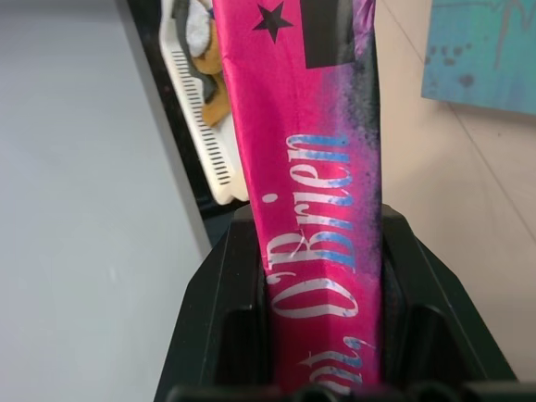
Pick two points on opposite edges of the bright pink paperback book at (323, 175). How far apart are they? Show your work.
Real size ≈ 2.3 cm
Edges: (245, 178), (379, 174)
Size in pixels = sqrt((379 - 245)^2 + (178 - 174)^2) = 134 px
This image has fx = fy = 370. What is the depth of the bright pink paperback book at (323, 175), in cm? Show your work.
Depth = focal length * real size / size in pixels = 370 * 2.3 / 134 = 6.4 cm
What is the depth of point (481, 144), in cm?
29.8
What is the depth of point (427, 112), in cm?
33.5
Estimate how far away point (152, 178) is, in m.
0.717
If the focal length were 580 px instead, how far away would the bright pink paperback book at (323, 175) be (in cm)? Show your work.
Depth = focal length * real size / size in pixels = 580 * 2.3 / 134 = 10.0 cm
